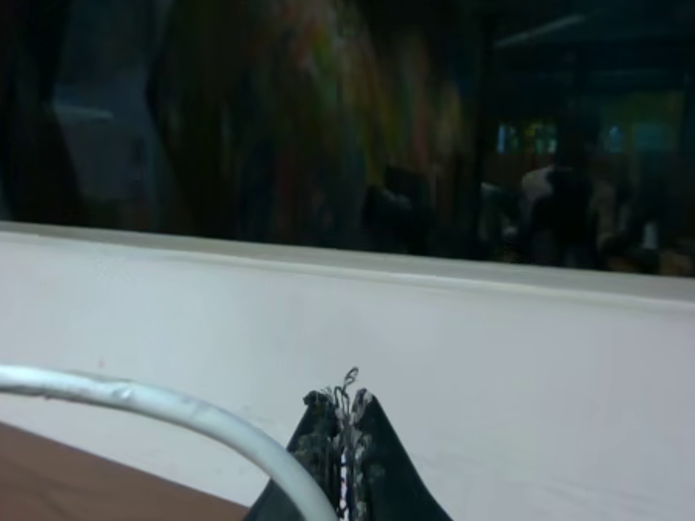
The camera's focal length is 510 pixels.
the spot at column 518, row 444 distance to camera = 56.1 centimetres
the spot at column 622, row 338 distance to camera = 51.0 centimetres
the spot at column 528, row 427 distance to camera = 55.5 centimetres
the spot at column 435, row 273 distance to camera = 59.0 centimetres
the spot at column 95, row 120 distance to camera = 84.4 centimetres
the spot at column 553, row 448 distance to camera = 54.8 centimetres
